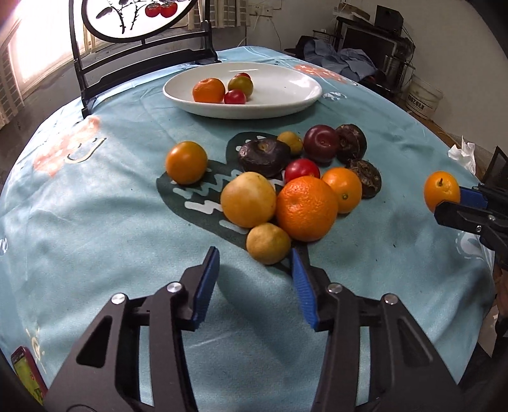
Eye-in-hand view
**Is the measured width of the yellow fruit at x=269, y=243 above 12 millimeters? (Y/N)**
Y

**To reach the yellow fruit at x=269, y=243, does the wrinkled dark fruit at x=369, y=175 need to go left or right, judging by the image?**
left

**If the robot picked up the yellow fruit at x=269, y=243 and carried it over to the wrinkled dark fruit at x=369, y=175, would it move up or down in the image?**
up

